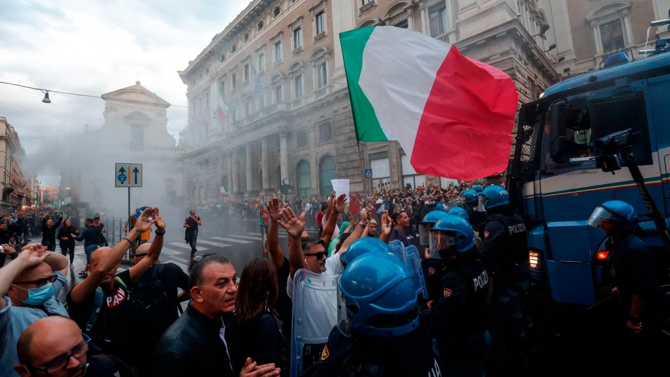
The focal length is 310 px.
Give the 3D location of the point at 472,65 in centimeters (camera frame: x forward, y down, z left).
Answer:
(377, -149, -166)

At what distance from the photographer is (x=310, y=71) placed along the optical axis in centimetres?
2470

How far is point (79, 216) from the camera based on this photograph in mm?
19047

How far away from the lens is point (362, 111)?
377cm

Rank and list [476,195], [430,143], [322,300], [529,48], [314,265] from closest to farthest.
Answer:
[322,300] < [314,265] < [430,143] < [476,195] < [529,48]

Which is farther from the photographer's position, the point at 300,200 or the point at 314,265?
the point at 300,200

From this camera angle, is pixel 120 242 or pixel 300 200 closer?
pixel 120 242

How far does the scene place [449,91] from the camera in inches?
149

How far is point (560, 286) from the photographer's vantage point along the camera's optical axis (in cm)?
354

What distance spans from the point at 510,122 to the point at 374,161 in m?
16.2

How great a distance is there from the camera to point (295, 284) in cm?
192

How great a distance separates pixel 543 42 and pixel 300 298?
26.1 meters

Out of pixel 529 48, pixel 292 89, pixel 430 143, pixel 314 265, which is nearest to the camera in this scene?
pixel 314 265

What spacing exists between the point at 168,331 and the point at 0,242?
11402 millimetres

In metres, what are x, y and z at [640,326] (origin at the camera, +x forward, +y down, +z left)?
(2.57, 1.14, -2.52)

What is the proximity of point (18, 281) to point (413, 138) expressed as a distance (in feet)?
11.3

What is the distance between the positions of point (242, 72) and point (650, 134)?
33446 mm

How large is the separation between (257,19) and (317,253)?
3279 cm

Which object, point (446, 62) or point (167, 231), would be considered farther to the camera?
point (167, 231)

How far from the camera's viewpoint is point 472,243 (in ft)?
7.81

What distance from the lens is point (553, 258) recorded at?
3656 mm

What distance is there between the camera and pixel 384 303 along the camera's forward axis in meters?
1.22

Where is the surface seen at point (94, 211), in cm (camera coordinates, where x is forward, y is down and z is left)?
(2131, 159, 1640)
